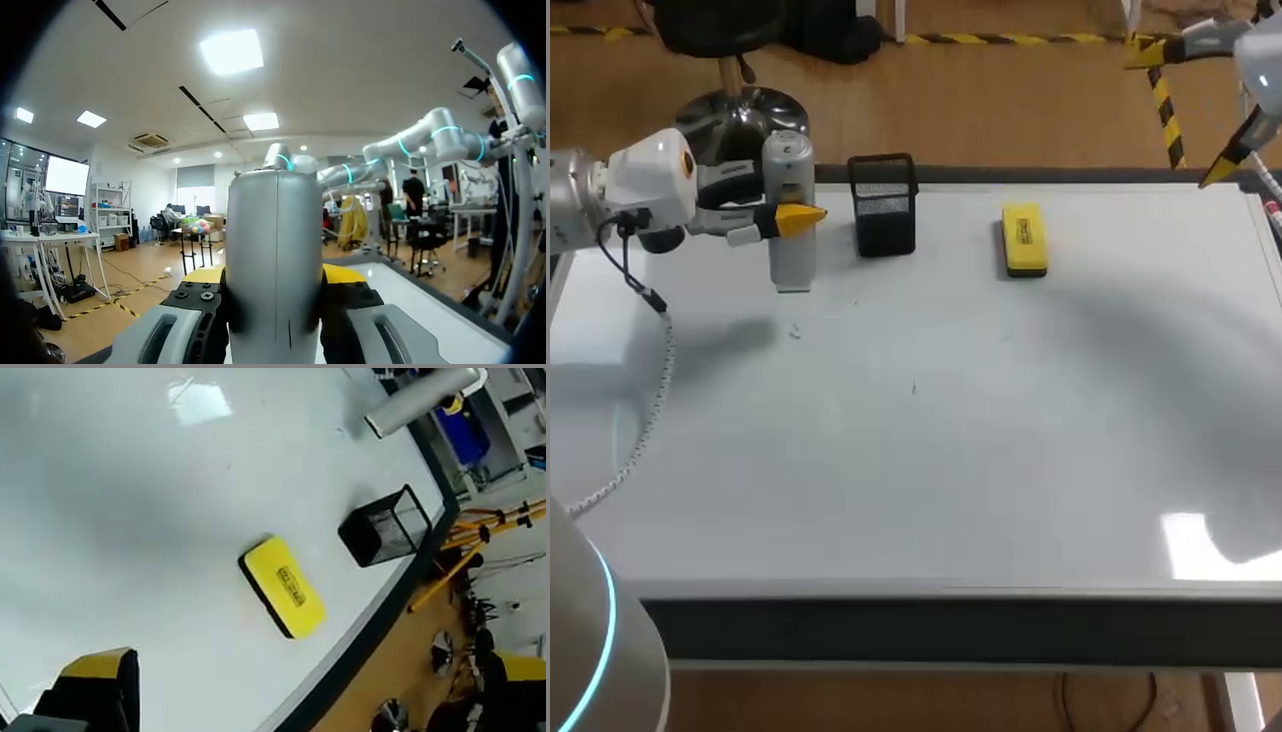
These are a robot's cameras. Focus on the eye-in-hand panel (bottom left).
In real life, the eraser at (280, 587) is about 114 millimetres long.
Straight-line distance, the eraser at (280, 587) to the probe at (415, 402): 311 millimetres.
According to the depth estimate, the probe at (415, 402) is 396 millimetres from the camera.
